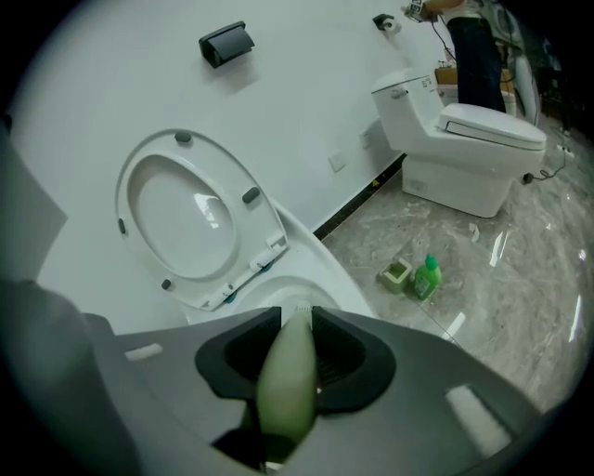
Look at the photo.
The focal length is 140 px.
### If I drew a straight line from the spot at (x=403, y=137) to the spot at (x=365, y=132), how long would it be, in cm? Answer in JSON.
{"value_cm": 25.2}

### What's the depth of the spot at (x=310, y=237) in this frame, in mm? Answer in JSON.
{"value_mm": 277}

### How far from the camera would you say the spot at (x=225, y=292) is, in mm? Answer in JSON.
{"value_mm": 310}

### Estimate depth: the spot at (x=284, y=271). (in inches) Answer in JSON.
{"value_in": 12.0}

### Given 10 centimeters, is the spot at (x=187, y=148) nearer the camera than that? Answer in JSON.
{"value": false}

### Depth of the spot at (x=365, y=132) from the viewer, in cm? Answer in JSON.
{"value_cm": 63.2}

